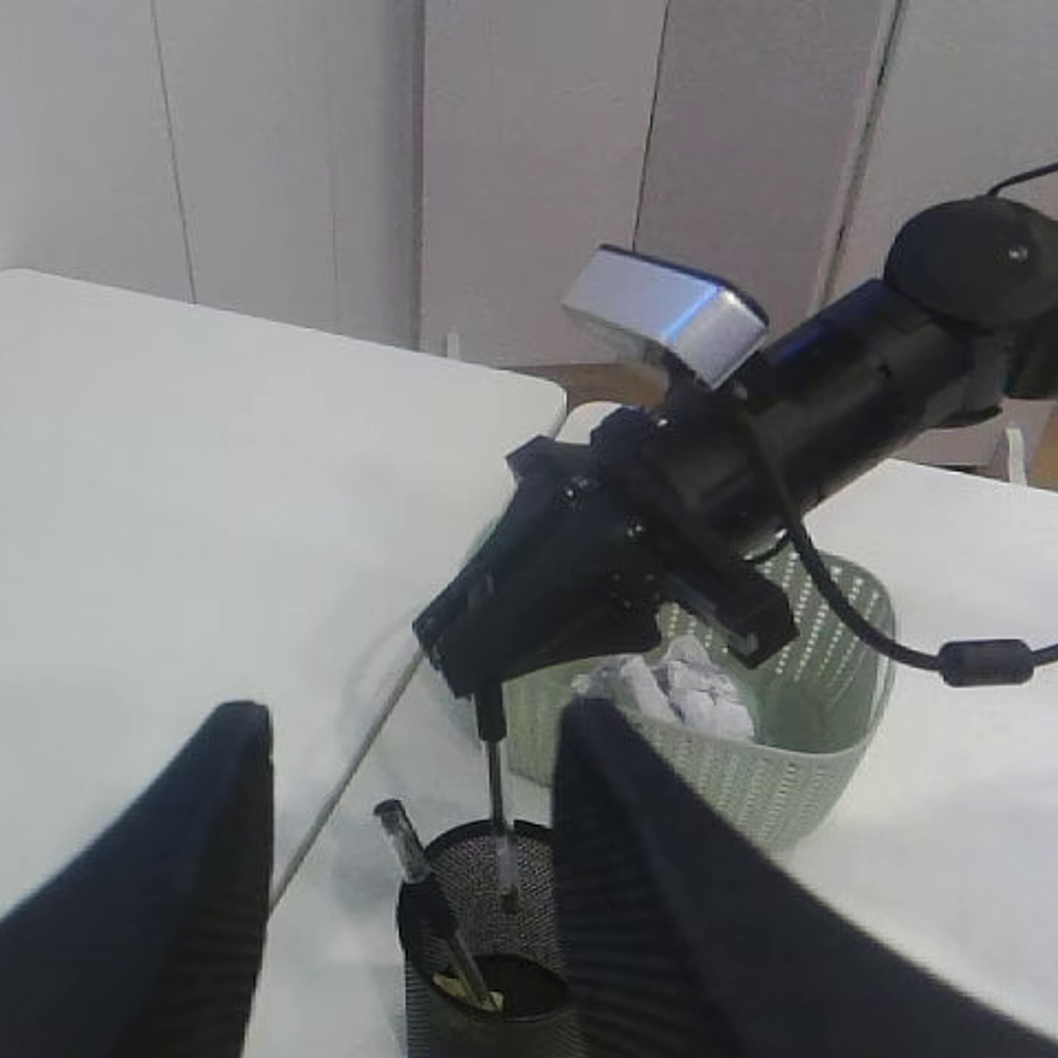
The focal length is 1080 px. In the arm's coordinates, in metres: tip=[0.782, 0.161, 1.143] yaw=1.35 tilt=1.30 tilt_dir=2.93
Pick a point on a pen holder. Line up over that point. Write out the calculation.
Pen holder: pixel (514, 946)
Where the gripper would land: below the image
Error right in the image ≈ 0.038 m
Error up in the image ≈ 0.188 m
Image right, in the arm's axes = (cos(yaw), sin(yaw)) = (cos(1.35), sin(1.35)) = (0.219, 0.976)
Image up, in the arm's axes = (-sin(yaw), cos(yaw)) = (-0.976, 0.219)
Move = error right × image right + error up × image up = 0.038 × (0.219, 0.976) + 0.188 × (-0.976, 0.219) = (-0.175, 0.078) m
New position = tip + move = (0.782, 0.161) + (-0.175, 0.078) = (0.607, 0.239) m
Distance to move = √((-0.175)² + 0.078²) = 0.192 m
Already lined up (within 0.02 m)? 0.192 ≥ 0.02, so no
